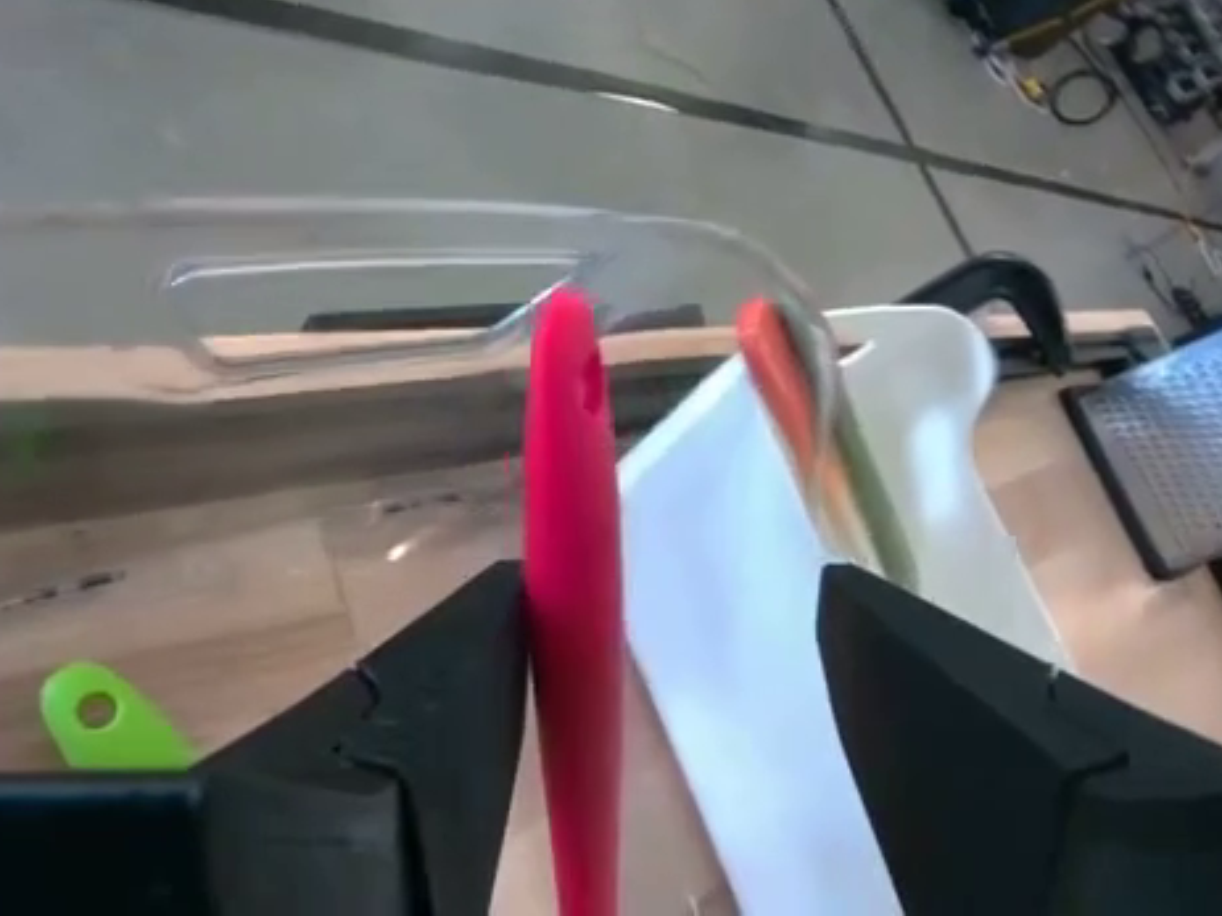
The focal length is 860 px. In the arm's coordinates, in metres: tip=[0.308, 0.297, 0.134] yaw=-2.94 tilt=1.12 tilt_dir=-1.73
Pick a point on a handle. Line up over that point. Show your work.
Handle: pixel (571, 547)
Spot straight below the gripper: (336, 798)
Error right in the picture ~ -0.021 m (as if seen from straight overhead; perspective puts the point's pixel right of the landing spot)
Error up in the picture ~ -0.003 m
Picture right, in the arm's axes = (cos(yaw), sin(yaw)) = (cos(-2.94), sin(-2.94)) = (-0.980, -0.200)
Picture up, in the arm's axes = (-sin(yaw), cos(yaw)) = (0.200, -0.980)
Move = error right * picture right + error up * picture up = -0.021 * (-0.980, -0.200) + (-0.003) * (0.200, -0.980) = (0.020, 0.007) m
New position = tip + move = (0.308, 0.297) + (0.020, 0.007) = (0.328, 0.304) m
Distance to move = sqrt(0.020**2 + 0.007**2) = 0.021 m
Lined up before moving (within 0.02 m)? 0.021 >= 0.02, so no
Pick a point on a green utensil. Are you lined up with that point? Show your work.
Green utensil: pixel (96, 714)
Spot straight below the gripper: (336, 798)
Error right in the picture ~ -0.051 m
Error up in the picture ~ 0.006 m
Picture right, in the arm's axes = (cos(yaw), sin(yaw)) = (cos(-2.94), sin(-2.94)) = (-0.980, -0.200)
Picture up, in the arm's axes = (-sin(yaw), cos(yaw)) = (0.200, -0.980)
Move = error right * picture right + error up * picture up = -0.051 * (-0.980, -0.200) + 0.006 * (0.200, -0.980) = (0.051, 0.004) m
New position = tip + move = (0.308, 0.297) + (0.051, 0.004) = (0.359, 0.301) m
Distance to move = sqrt(0.051**2 + 0.004**2) = 0.051 m
Lined up (within 0.02 m)? 0.051 >= 0.02, so no
